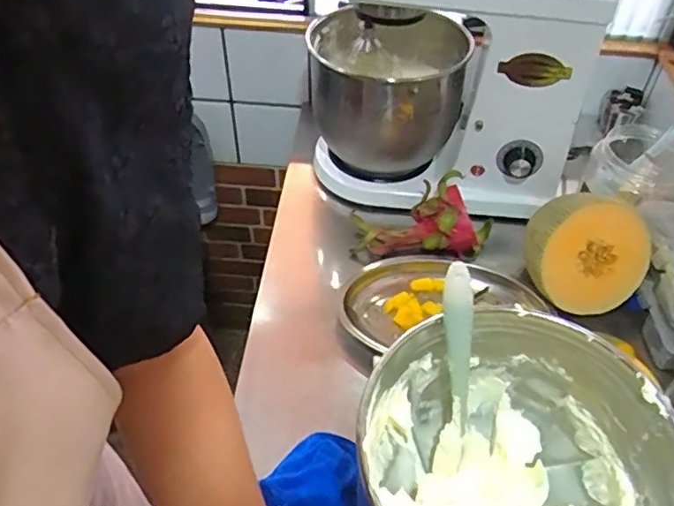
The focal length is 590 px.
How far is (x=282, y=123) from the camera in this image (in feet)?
3.671

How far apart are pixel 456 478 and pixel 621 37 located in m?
0.823

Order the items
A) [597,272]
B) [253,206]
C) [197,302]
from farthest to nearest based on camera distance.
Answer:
[253,206], [597,272], [197,302]

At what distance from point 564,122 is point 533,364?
45.1 centimetres

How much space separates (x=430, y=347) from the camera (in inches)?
19.53

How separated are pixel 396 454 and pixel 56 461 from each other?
37.3cm

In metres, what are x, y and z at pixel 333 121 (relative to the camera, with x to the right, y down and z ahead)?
(-0.004, -0.186, 0.821)

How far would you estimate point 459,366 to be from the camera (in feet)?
1.621

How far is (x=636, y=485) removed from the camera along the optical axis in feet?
1.530

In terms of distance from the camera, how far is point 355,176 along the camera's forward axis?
88.0 centimetres

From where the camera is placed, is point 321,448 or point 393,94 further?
point 393,94

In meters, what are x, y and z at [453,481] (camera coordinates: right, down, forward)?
(0.105, 0.205, 0.532)

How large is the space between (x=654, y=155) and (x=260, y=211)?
0.790 m

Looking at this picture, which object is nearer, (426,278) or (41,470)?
(41,470)

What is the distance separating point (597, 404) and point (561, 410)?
0.052m

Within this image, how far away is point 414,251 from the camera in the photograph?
789 mm

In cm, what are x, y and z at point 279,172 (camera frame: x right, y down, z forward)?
(-11.7, -16.5, 120.4)

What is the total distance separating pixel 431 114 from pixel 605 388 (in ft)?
1.541

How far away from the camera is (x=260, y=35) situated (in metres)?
1.088

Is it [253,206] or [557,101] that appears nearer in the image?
[557,101]

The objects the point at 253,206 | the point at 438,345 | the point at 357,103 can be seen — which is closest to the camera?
the point at 438,345

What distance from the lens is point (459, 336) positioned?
0.474 m

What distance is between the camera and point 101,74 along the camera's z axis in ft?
0.725
